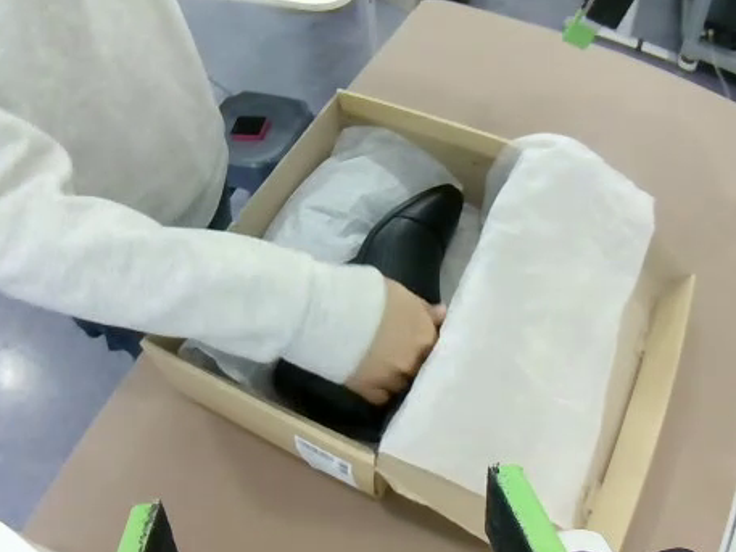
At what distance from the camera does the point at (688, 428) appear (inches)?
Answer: About 19.7 in
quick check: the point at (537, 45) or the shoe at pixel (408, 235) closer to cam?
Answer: The shoe at pixel (408, 235)
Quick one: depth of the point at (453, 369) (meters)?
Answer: About 0.424 m
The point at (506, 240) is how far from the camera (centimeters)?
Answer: About 47.8 cm
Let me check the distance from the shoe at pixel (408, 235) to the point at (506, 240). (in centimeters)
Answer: About 9.1 cm
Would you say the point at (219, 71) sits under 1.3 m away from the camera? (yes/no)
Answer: No
